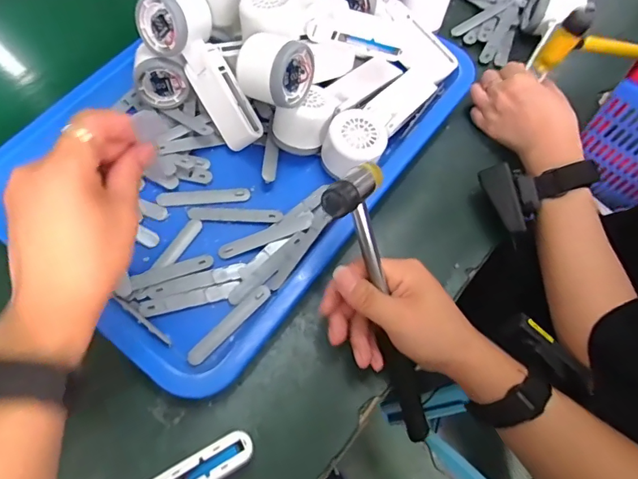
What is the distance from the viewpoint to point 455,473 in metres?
1.012

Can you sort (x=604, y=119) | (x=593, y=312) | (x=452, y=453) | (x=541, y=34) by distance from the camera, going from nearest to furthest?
(x=593, y=312) < (x=541, y=34) < (x=452, y=453) < (x=604, y=119)

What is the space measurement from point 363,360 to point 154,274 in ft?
0.683

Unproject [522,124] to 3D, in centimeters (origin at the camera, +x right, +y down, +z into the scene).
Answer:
(20.1, -11.4, 46.8)

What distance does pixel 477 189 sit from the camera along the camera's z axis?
18.92 inches

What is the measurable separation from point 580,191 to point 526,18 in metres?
0.291

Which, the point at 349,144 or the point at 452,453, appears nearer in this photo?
the point at 349,144

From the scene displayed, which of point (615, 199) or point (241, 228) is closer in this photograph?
point (241, 228)

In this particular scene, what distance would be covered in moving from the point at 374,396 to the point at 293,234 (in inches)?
6.46

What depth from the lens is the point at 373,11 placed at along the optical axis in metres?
0.499

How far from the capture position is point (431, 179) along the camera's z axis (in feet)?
1.647

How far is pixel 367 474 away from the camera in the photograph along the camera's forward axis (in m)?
1.088

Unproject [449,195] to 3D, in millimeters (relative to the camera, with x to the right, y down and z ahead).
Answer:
(137, -47, 492)

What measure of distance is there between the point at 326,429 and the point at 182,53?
0.386 meters

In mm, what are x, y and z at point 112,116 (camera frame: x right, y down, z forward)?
(-128, -76, 270)

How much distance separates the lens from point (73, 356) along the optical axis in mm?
236

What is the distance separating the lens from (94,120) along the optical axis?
10.29 inches

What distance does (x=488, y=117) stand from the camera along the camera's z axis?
50.3cm

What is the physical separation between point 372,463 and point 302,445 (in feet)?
2.630

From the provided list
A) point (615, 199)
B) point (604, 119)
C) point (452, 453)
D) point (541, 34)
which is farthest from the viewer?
point (615, 199)

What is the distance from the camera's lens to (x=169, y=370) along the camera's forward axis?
360 millimetres

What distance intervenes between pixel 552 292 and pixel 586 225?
6.7 centimetres
